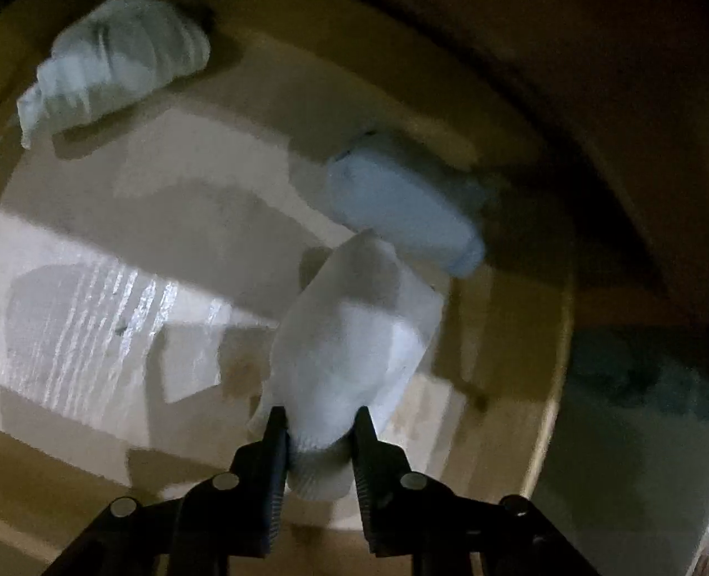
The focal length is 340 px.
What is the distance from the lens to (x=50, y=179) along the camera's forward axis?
0.116 meters

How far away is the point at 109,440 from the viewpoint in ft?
0.388

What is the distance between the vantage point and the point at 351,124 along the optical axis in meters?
0.194

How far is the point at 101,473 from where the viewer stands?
11.3 cm

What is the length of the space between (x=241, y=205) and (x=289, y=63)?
0.103m

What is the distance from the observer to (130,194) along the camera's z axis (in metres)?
0.137

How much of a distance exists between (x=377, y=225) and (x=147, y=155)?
0.124 metres

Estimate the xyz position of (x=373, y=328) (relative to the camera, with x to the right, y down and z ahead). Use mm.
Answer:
(6, 13, 111)

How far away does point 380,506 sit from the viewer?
0.215 feet

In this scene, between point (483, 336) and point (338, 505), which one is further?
point (483, 336)

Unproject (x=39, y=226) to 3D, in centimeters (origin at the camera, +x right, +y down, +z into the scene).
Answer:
(-15.3, -3.7, 11.3)

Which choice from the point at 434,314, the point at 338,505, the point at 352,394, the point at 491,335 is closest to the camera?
the point at 352,394

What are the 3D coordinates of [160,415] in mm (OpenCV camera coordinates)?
(-90, 58, 132)

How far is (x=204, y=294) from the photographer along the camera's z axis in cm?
15.0

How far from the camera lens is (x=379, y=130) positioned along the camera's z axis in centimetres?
19.5

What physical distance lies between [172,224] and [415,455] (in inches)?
7.34

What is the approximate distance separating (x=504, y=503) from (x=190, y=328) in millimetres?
143

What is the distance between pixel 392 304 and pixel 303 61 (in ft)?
0.551

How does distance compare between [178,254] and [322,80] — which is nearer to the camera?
[178,254]

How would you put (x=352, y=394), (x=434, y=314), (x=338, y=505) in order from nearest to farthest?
(x=352, y=394), (x=434, y=314), (x=338, y=505)

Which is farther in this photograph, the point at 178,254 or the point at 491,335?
the point at 491,335

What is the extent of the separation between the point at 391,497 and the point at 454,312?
156 mm

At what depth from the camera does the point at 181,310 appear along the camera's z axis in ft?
0.472
